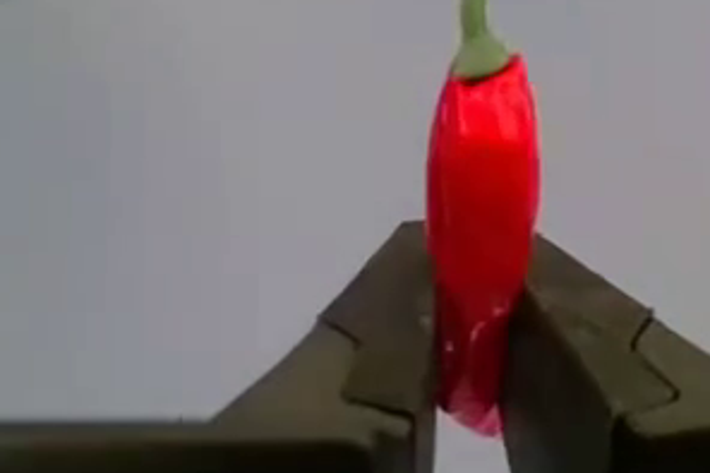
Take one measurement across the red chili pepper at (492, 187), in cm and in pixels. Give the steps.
Actual span ≈ 1.2 cm
Edge pixels: (429, 185), (539, 189)
Span in pixels = sqrt((539 - 429)^2 + (189 - 185)^2) = 110 px
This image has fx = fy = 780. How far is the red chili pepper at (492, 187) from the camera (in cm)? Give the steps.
Distance from the camera = focal length * actual span / span in pixels = 780 * 1.2 / 110 = 8.5 cm
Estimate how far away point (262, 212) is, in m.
0.281
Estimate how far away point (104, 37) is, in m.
0.306
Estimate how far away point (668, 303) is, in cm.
28.9
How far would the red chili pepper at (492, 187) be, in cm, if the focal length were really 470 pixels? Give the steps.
Distance from the camera = focal length * actual span / span in pixels = 470 * 1.2 / 110 = 5.1 cm
